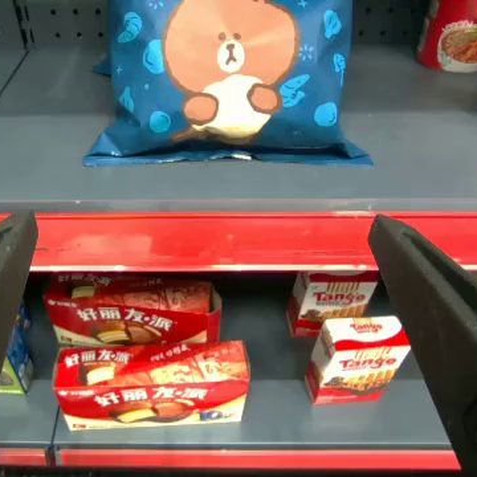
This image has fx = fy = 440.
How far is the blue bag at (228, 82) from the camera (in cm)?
33.3
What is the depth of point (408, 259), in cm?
10.5
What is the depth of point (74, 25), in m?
0.495
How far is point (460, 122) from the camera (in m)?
0.378
